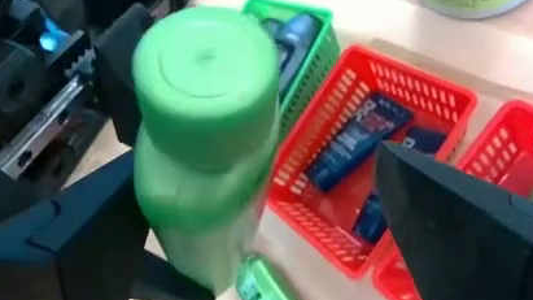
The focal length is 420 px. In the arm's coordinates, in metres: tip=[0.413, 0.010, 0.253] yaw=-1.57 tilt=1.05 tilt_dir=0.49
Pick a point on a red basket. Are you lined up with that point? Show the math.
Red basket: pixel (319, 213)
Spot straight below the gripper: (490, 270)
Offset right in the image ~ -0.120 m
Offset up in the image ~ 0.056 m
Image right, in the arm's axes = (cos(yaw), sin(yaw)) = (cos(-1.57), sin(-1.57)) = (0.001, -1.000)
Image up, in the arm's axes = (-sin(yaw), cos(yaw)) = (1.000, 0.001)
Move = offset right * image right + offset up * image up = -0.120 * (0.001, -1.000) + 0.056 * (1.000, 0.001) = (0.056, 0.120) m
Goal = tip + move = (0.413, 0.010) + (0.056, 0.120) = (0.469, 0.130) m
Length of the move = sqrt(0.056**2 + 0.120**2) = 0.132 m
Lined up (within 0.02 m)? 0.132 >= 0.02, so no
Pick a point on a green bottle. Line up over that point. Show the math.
Green bottle: pixel (206, 55)
Spot straight below the gripper: (490, 270)
Offset right in the image ~ 0.018 m, after correcting for the viewing angle (in raw pixels, the point is left of the landing spot)
Offset up in the image ~ 0.002 m
Image right, in the arm's axes = (cos(yaw), sin(yaw)) = (cos(-1.57), sin(-1.57)) = (0.001, -1.000)
Image up, in the arm's axes = (-sin(yaw), cos(yaw)) = (1.000, 0.001)
Move = offset right * image right + offset up * image up = 0.018 * (0.001, -1.000) + 0.002 * (1.000, 0.001) = (0.002, -0.018) m
Goal = tip + move = (0.413, 0.010) + (0.002, -0.018) = (0.415, -0.008) m
Length of the move = sqrt(0.002**2 + (-0.018)**2) = 0.018 m
Lined up to begin with (within 0.02 m)? 0.018 < 0.02, so yes
